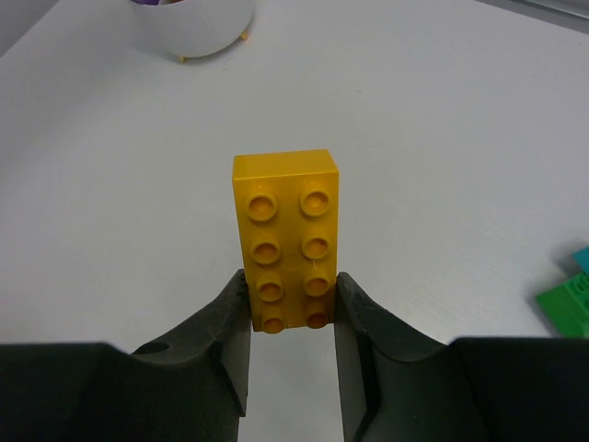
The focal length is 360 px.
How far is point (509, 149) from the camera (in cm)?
36.6
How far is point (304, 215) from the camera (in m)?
0.110
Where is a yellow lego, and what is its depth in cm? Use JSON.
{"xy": [285, 191], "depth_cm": 10.6}
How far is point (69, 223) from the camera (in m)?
0.425
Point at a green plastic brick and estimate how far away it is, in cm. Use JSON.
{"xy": [563, 304], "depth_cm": 28.3}
